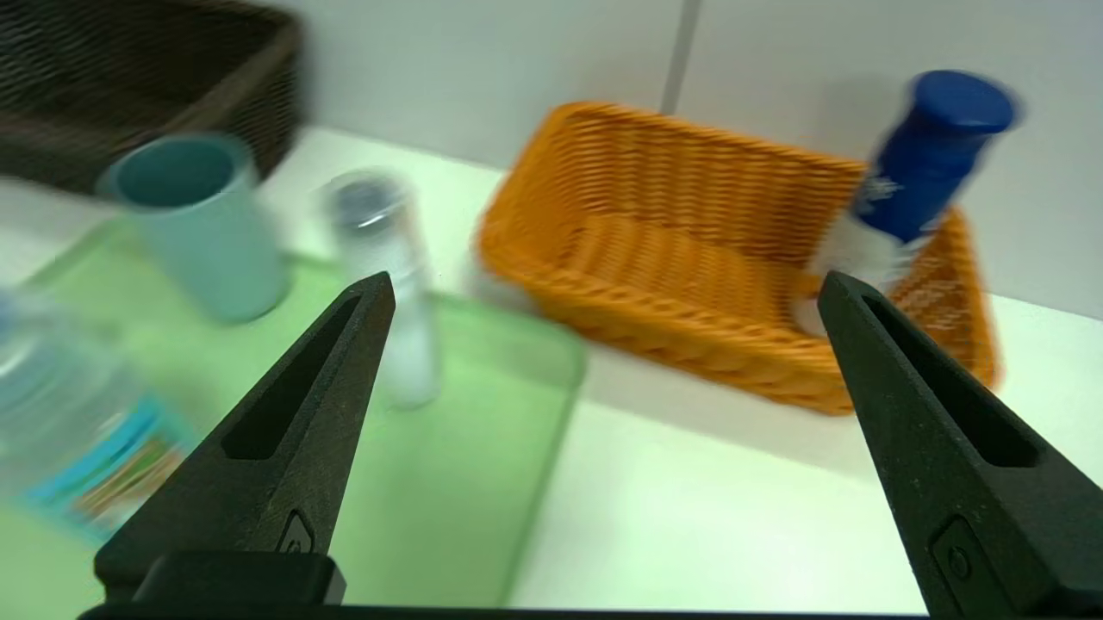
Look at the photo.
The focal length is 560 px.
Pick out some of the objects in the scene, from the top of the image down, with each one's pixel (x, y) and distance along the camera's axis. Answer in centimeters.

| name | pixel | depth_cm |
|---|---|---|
| dark brown wicker basket | [84, 84] | 52.7 |
| blue and white bottle | [906, 190] | 28.0 |
| teal cup | [190, 198] | 34.8 |
| clear plastic bottle | [371, 217] | 23.4 |
| orange wicker basket | [669, 241] | 45.3 |
| clear plastic bottle | [84, 442] | 20.2 |
| green cutting board | [442, 499] | 30.8 |

